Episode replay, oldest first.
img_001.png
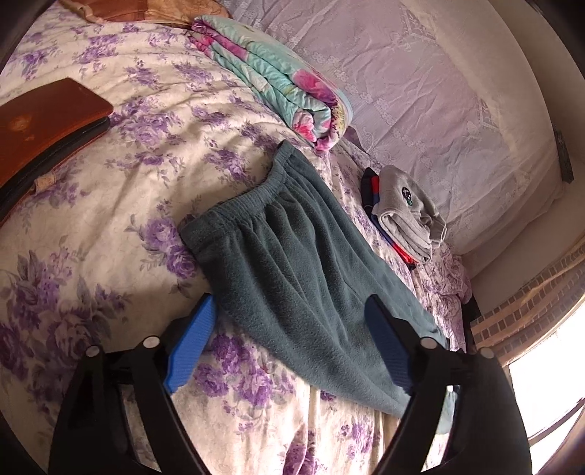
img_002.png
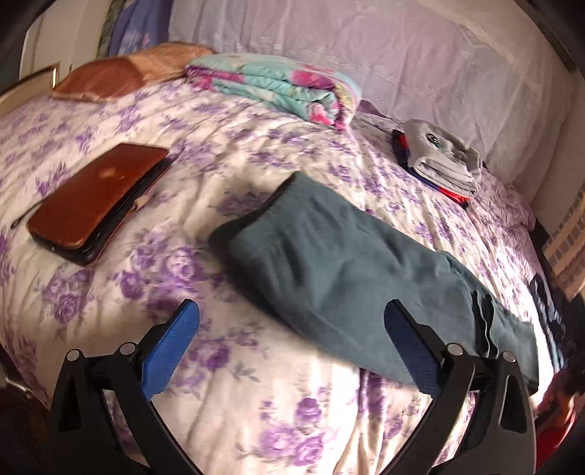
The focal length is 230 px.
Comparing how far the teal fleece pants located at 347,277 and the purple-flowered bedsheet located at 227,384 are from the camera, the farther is the teal fleece pants.
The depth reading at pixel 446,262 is 220 millimetres.
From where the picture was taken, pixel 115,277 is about 101 millimetres away.
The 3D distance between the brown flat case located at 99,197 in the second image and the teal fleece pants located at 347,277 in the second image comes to 195 millimetres.
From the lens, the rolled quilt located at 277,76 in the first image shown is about 354 millimetres away.
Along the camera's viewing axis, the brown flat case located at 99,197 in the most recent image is 118 millimetres out.
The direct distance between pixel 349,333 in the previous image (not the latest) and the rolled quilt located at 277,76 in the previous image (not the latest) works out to 441 millimetres.
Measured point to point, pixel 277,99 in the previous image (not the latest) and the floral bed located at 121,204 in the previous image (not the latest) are 378 millimetres apart.
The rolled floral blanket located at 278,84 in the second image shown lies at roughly 420 millimetres from the camera.
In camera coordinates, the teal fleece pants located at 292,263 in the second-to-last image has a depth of 151 millimetres.
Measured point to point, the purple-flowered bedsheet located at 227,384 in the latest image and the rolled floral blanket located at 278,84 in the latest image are 535 millimetres apart.
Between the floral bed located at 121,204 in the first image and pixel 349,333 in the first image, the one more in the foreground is the floral bed located at 121,204 in the first image.
